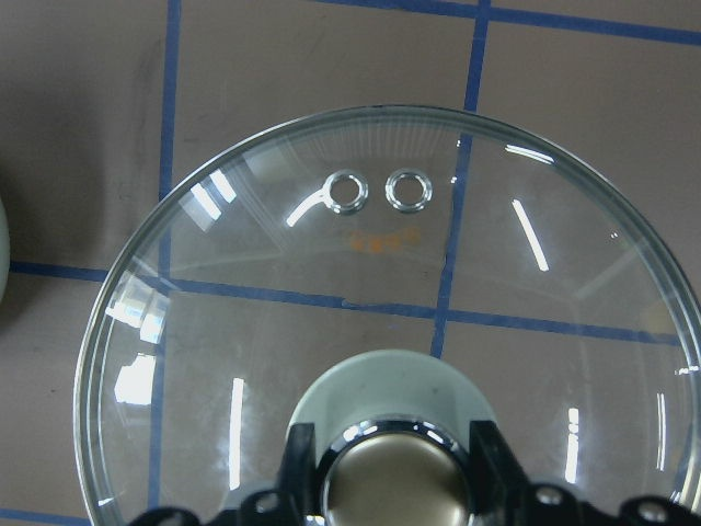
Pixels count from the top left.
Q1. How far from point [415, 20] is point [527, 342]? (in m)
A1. 0.268

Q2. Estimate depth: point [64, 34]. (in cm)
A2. 39.1

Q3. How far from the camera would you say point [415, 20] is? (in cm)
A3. 38.8

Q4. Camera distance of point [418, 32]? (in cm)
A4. 39.0

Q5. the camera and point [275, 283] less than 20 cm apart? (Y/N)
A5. N

